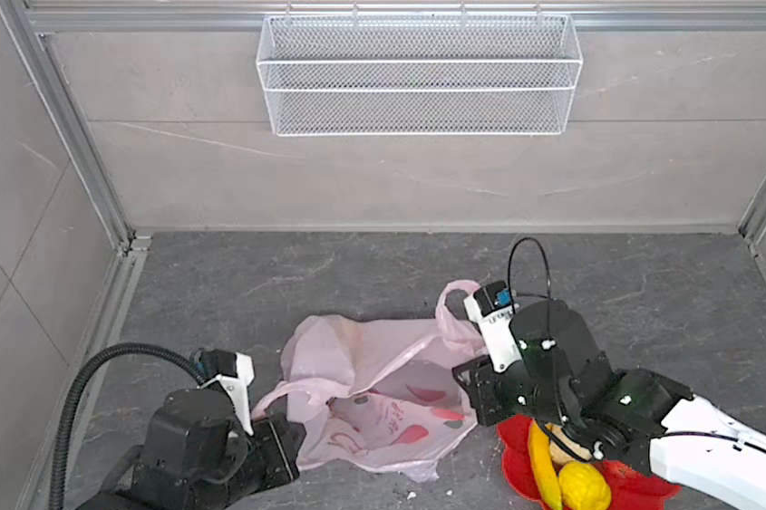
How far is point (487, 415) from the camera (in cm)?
70.4
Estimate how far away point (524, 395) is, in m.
0.67
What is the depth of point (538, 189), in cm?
121.7
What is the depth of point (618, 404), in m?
0.57
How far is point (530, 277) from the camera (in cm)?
117.0
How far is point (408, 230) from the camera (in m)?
1.24
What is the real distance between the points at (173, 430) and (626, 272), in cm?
88.9
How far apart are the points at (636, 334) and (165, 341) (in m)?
0.77
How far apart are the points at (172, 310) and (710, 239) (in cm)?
97.4
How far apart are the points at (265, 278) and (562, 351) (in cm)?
70.3
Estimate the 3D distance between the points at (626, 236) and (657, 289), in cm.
12.9
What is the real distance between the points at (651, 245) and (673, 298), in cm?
12.7
